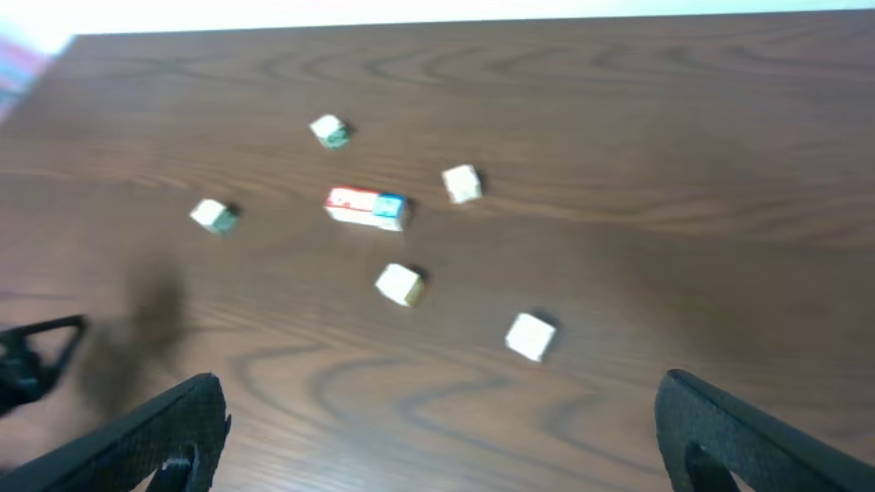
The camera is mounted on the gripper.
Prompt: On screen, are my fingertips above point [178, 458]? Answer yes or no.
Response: Yes.

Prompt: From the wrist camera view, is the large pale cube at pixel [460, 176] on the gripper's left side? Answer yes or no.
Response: No

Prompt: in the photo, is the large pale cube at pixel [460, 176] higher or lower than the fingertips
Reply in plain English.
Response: In the photo, the large pale cube at pixel [460, 176] appears higher than the fingertips.

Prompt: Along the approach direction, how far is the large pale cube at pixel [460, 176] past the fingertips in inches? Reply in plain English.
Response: Around 16.9 inches forward.

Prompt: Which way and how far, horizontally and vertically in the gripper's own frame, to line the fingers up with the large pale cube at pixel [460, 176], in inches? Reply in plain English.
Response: It's 1.1 inches right and 2.8 inches down in the gripper's frame.

